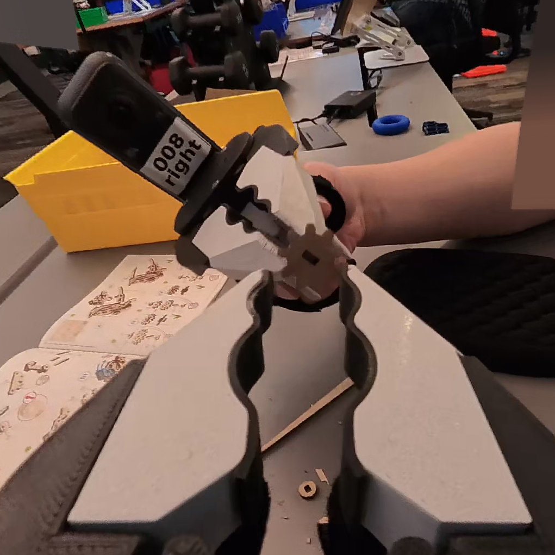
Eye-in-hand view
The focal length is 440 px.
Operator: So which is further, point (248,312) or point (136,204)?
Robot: point (136,204)
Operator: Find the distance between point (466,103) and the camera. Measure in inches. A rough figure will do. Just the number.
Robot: 116
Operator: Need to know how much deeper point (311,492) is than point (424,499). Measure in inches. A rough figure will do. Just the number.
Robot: 7
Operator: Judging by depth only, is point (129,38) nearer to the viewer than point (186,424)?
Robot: No.
